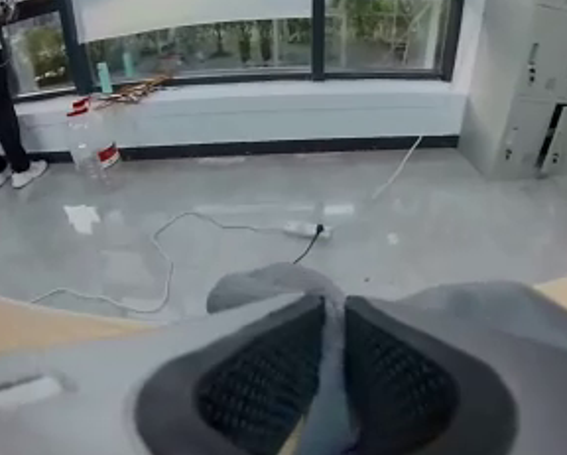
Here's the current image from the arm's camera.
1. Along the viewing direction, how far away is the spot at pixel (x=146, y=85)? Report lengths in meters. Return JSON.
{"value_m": 1.69}
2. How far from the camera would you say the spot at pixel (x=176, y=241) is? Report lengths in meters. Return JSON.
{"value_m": 1.32}
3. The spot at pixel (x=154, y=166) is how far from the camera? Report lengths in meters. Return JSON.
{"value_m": 1.77}
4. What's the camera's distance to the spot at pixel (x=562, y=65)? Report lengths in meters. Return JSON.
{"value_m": 0.91}
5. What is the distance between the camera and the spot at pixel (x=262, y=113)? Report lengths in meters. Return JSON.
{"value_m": 1.63}
